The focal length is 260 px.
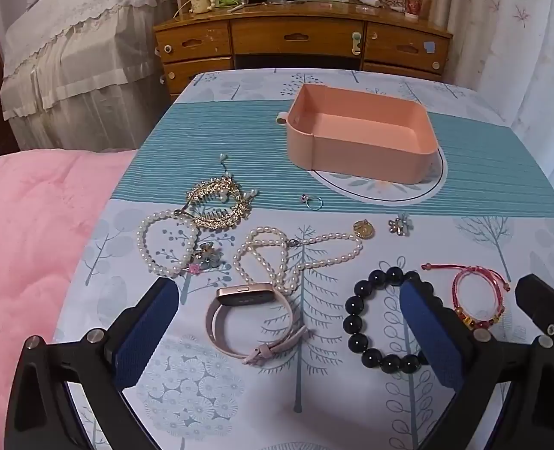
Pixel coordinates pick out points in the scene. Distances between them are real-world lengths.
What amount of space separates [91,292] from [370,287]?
0.264m

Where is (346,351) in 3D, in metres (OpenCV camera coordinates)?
(0.051, 0.097, 0.178)

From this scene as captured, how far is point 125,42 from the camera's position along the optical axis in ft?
2.560

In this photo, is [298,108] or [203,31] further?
[203,31]

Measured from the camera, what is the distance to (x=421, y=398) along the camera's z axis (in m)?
0.146

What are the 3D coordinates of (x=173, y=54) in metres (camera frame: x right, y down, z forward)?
(-0.447, -0.697, 0.870)

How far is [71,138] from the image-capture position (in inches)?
43.79

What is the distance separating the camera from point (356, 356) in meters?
0.176

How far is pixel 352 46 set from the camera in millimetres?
767

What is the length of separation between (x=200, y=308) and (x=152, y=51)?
4.029 feet

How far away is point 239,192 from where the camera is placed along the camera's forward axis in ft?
0.896

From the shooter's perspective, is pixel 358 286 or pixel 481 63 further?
pixel 481 63

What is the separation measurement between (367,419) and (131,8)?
4.588ft

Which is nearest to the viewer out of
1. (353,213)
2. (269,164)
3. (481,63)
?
(353,213)

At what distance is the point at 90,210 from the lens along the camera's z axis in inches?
17.58

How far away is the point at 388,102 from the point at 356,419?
14.58 inches

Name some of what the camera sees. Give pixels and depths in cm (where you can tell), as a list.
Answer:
- ring (312, 201)
- black beads (379, 316): 19.2 cm
- worktop (490, 170): 28.1 cm
- pearl necklace (297, 252)
- watch (250, 316): 20.2 cm

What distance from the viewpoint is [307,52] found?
825 millimetres
